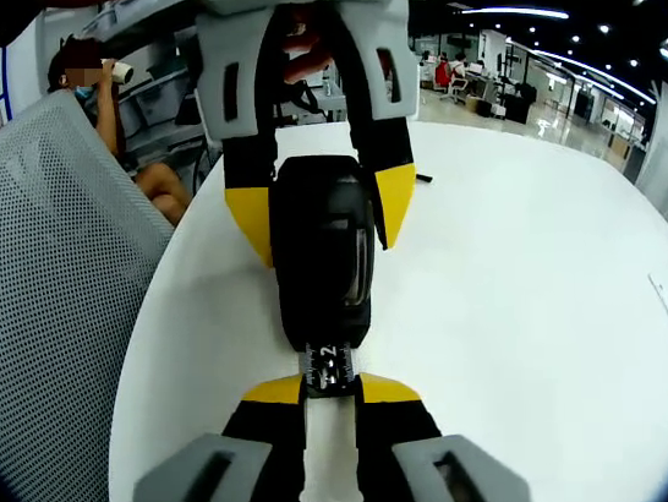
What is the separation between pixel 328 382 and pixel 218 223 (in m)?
0.182

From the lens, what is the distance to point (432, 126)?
0.430 m

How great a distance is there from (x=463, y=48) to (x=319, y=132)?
19.796 feet

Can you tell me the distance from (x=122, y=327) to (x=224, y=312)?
0.334 ft

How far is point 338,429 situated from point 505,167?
1.293ft

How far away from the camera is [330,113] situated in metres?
0.864

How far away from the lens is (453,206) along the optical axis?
236 mm

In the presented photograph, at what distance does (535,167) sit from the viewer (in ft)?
1.066

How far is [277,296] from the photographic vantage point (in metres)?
0.166

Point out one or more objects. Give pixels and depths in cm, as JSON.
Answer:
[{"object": "blade", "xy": [326, 369], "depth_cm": 11.7}, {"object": "tape measure", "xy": [323, 260], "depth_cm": 10.5}]

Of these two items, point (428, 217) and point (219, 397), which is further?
point (428, 217)

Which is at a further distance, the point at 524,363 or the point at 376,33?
the point at 524,363

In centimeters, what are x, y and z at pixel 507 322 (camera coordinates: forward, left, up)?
(14.1, -11.6, -4.8)

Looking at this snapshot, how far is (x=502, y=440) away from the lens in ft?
0.288

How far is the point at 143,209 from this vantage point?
7.88 inches

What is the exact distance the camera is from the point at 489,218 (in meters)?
0.221

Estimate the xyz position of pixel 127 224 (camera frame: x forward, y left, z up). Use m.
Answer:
(0.180, 0.188, 0.025)

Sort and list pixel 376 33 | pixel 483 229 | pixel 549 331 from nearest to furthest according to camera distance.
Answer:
pixel 376 33 → pixel 549 331 → pixel 483 229
